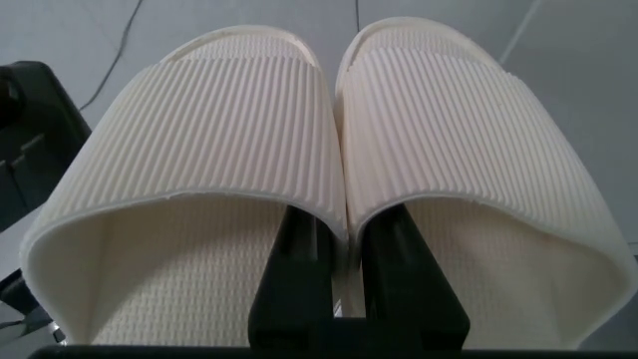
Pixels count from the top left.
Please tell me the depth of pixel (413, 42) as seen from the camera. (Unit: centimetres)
17.2 centimetres

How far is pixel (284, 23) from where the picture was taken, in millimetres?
814 millimetres

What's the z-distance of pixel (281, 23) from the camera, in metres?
0.816 metres

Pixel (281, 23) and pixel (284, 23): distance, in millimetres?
8 millimetres

